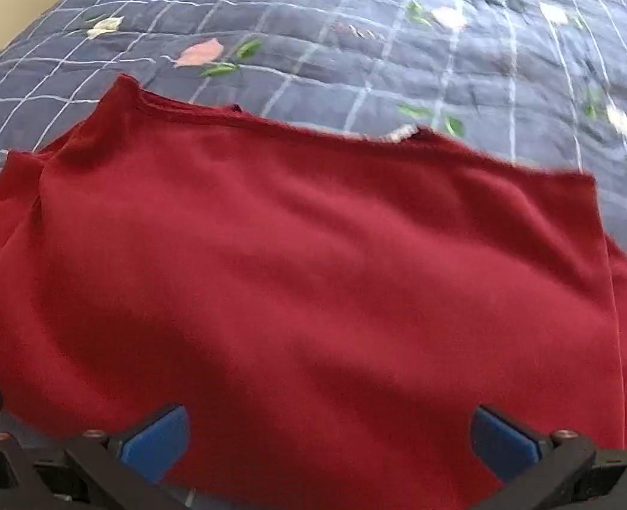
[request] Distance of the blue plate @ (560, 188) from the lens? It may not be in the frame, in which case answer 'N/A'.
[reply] N/A
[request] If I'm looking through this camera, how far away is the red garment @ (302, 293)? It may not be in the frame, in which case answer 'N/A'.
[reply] About 233 millimetres from the camera.
